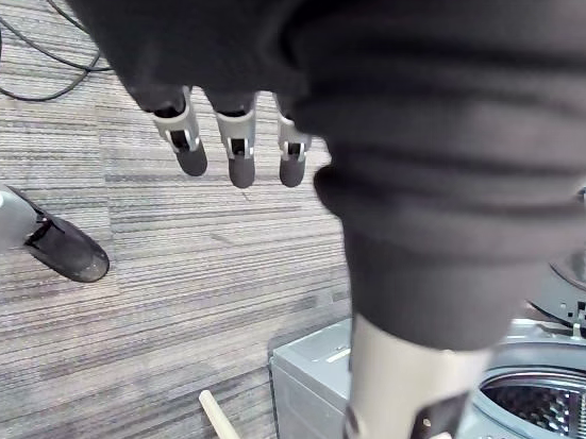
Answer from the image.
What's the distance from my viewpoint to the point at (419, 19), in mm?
About 42 mm from the camera.
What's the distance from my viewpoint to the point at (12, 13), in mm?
About 464 mm from the camera.
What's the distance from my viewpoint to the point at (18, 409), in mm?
About 452 mm from the camera.
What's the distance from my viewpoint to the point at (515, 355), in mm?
About 546 mm from the camera.
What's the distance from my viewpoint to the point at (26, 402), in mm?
About 457 mm from the camera.
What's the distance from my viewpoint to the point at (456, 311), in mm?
About 58 mm from the camera.
